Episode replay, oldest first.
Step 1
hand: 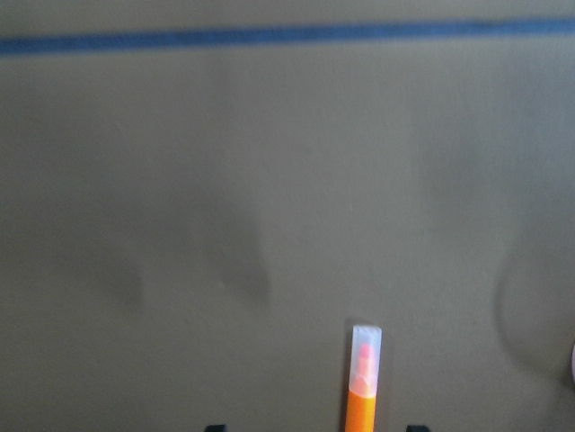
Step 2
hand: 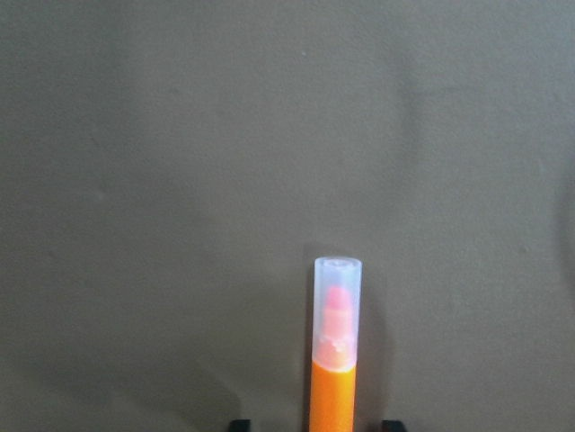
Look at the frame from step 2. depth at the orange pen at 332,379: 14 cm
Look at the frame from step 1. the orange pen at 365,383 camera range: 23 cm
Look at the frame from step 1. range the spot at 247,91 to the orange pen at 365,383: 17 cm
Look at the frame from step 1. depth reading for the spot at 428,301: 24 cm
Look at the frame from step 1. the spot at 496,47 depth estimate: 23 cm
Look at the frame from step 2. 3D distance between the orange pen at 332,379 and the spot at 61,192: 11 cm
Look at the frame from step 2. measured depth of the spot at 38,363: 15 cm
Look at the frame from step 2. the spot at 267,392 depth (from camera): 15 cm
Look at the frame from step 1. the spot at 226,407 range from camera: 23 cm
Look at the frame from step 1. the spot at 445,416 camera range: 24 cm
